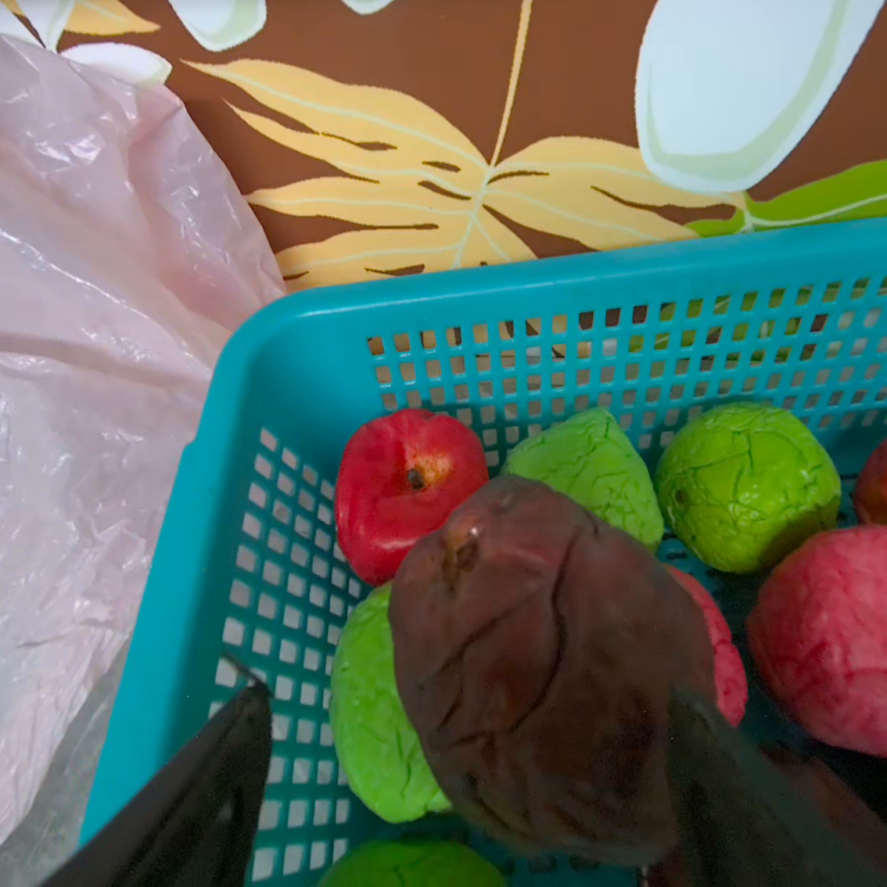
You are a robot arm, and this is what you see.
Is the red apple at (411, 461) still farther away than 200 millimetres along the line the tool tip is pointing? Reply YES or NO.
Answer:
NO
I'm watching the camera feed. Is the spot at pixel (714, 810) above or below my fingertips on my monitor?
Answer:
below
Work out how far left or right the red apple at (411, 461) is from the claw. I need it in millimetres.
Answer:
left by 21 millimetres
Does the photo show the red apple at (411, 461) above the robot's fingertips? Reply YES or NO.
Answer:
YES
